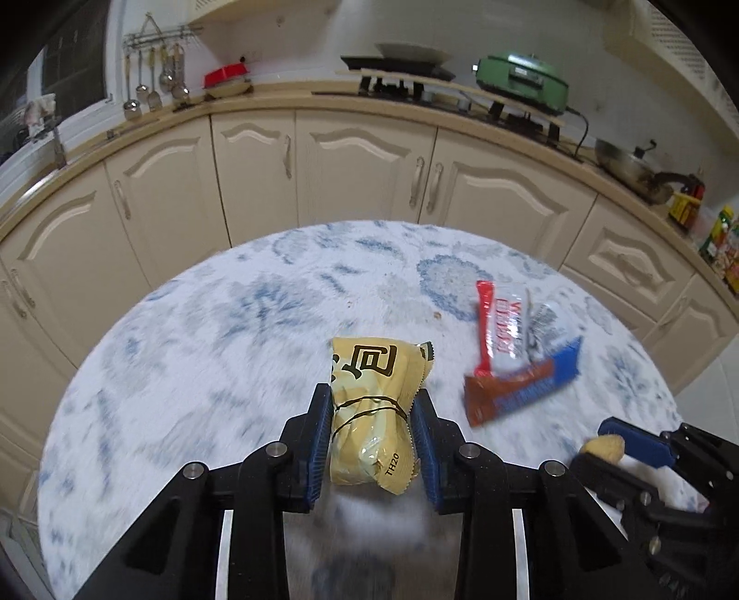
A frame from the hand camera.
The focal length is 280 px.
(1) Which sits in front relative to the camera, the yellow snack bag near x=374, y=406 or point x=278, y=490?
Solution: Point x=278, y=490
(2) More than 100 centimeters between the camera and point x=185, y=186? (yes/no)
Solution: No
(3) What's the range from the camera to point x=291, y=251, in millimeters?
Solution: ~246 millimeters
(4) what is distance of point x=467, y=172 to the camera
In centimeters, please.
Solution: ~55 centimeters
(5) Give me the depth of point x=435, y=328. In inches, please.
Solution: ~8 inches
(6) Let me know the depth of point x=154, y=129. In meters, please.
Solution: ~0.48 meters
